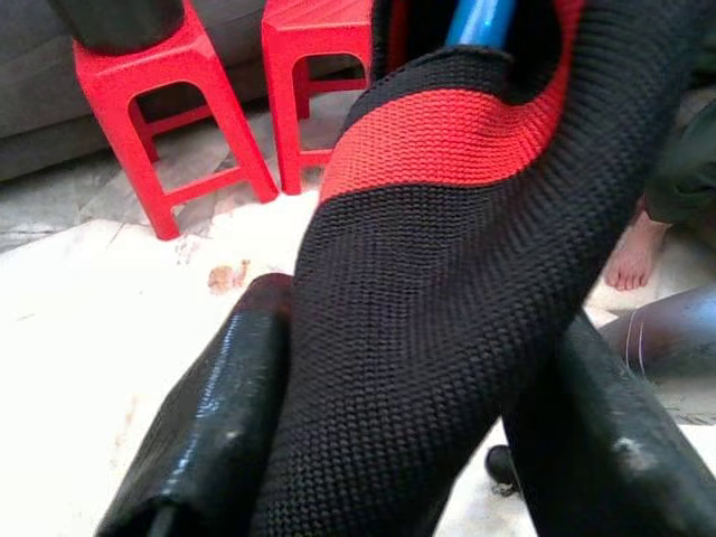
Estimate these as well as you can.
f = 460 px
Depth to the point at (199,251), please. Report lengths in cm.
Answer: 111.8 cm
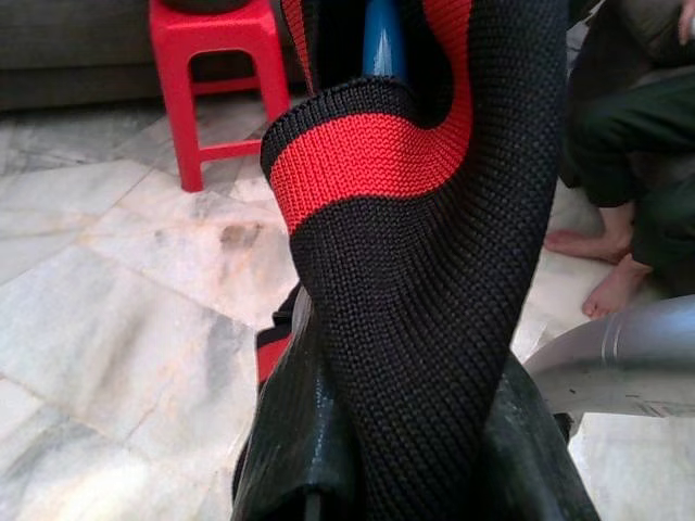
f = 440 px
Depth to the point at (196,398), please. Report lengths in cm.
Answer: 89.6 cm
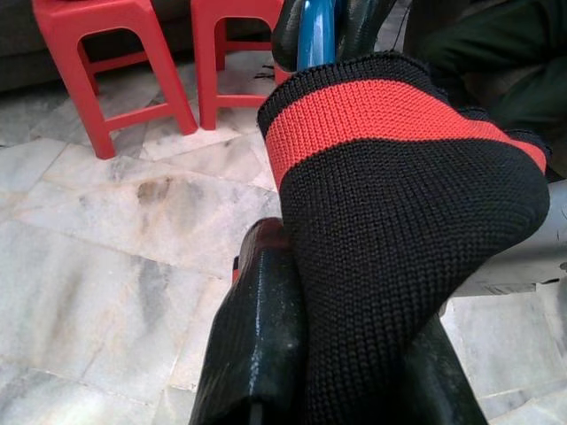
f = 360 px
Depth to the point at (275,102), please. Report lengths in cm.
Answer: 7.3 cm
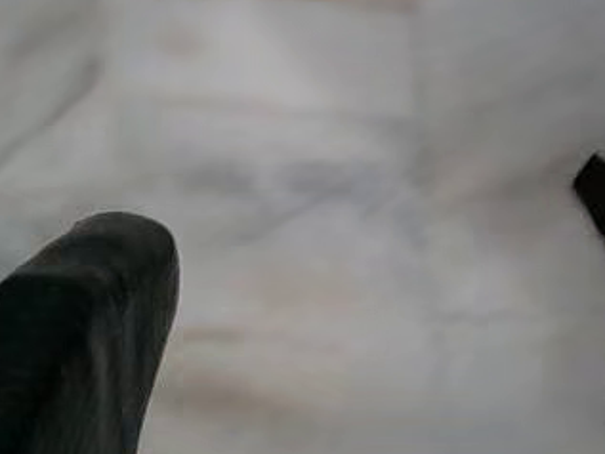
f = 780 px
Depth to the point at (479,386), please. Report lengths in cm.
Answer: 67.0 cm
